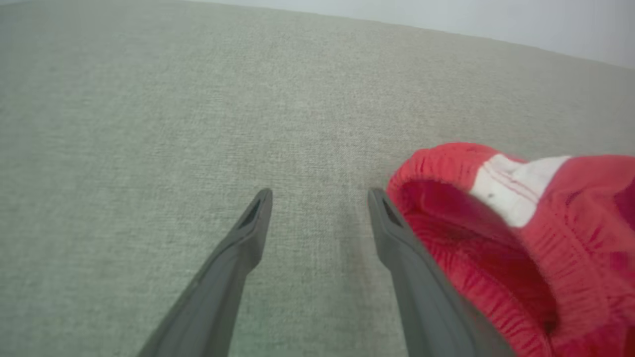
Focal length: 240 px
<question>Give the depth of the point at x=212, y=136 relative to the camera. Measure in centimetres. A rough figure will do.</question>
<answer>That's 15 cm.</answer>
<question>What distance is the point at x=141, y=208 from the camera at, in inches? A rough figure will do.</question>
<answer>5 in or so.</answer>
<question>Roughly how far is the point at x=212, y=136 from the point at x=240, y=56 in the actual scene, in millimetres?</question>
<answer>91 mm</answer>
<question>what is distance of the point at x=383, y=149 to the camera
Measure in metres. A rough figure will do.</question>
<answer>Depth: 0.16 m.</answer>
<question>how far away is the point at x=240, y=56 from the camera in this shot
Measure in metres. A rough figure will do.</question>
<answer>Maybe 0.20 m.</answer>
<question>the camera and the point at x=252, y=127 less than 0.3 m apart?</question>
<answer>yes</answer>
